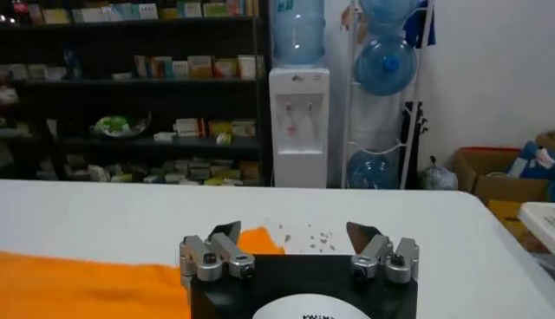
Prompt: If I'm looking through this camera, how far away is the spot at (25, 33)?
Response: 183 centimetres

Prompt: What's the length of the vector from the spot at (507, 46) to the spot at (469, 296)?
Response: 173 centimetres

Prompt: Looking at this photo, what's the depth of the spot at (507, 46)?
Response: 152 centimetres

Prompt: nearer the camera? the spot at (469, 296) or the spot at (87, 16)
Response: the spot at (469, 296)

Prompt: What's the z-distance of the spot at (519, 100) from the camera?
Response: 163 centimetres

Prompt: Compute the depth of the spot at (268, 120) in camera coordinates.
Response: 181 centimetres

